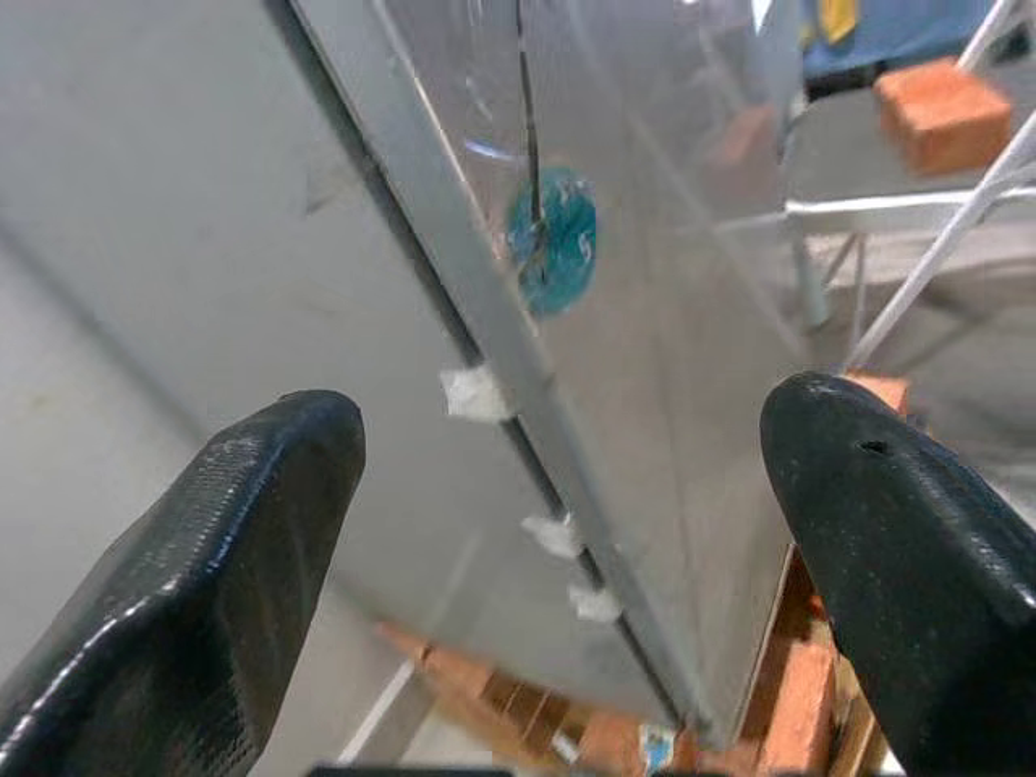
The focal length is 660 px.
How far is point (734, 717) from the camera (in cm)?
60.5
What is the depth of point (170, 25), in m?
0.260
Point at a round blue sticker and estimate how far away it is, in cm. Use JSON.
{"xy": [551, 243], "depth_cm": 33.1}
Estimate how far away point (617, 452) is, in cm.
39.9
